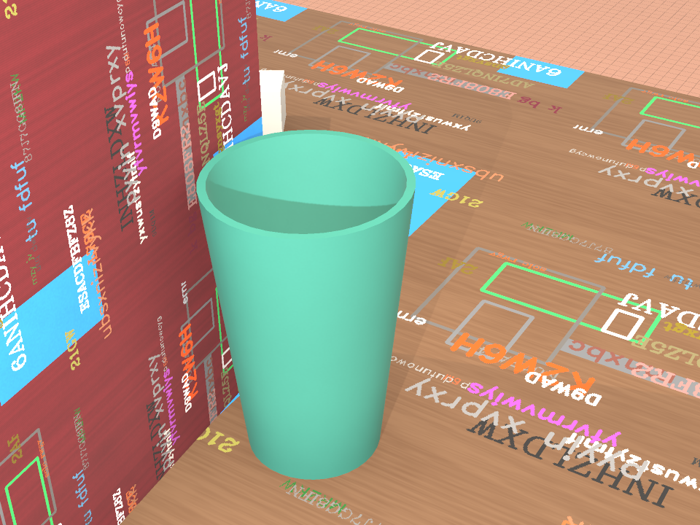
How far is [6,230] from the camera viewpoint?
11.95 inches

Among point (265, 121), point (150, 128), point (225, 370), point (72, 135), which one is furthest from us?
point (265, 121)

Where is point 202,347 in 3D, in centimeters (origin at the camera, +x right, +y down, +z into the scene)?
(-5.5, 3.1, 41.8)

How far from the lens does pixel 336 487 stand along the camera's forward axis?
0.412 m

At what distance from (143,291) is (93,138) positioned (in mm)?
64

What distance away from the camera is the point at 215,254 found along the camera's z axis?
0.369 m

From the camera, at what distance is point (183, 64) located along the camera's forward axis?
1.180 feet

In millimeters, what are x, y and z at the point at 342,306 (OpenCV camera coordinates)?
(-2, 14, 364)

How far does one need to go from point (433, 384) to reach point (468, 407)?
1.9 cm

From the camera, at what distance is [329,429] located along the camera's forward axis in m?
0.399

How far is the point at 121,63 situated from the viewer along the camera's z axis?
0.330 m

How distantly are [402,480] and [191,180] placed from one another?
13.4 centimetres

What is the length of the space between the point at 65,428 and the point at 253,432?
0.273 ft

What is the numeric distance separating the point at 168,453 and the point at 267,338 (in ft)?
0.237

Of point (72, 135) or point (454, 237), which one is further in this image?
point (454, 237)

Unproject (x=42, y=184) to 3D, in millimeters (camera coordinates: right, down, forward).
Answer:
(-85, -22, 312)

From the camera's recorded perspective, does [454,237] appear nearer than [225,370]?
No

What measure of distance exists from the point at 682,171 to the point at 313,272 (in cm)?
32.0

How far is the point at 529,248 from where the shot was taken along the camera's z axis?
21.37 inches

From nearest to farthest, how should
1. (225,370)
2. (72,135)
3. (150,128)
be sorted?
(72,135) → (150,128) → (225,370)

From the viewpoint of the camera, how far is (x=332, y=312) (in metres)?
0.364

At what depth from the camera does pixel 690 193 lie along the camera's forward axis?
58.5cm

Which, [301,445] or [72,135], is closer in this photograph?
[72,135]
